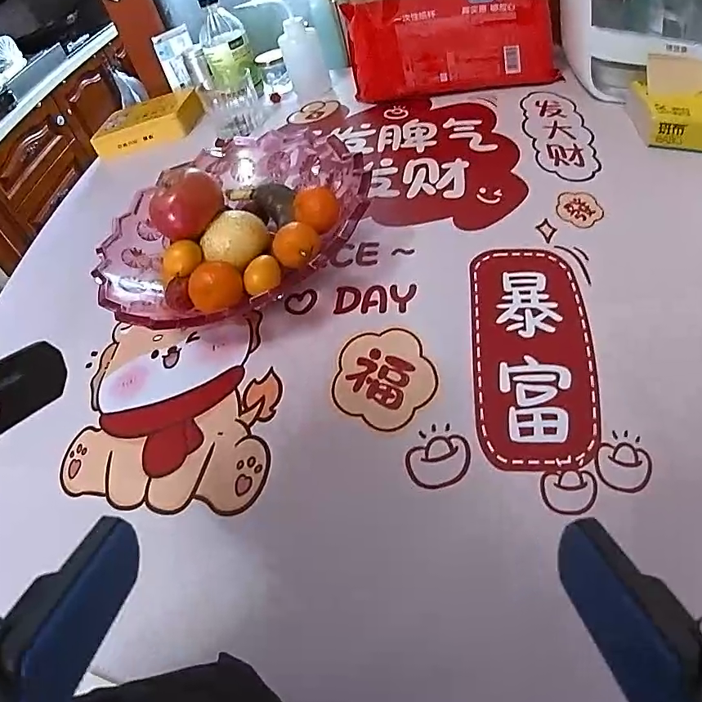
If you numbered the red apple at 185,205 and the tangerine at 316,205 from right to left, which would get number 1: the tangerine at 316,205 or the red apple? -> the tangerine
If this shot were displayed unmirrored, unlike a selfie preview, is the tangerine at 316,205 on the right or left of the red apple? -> right
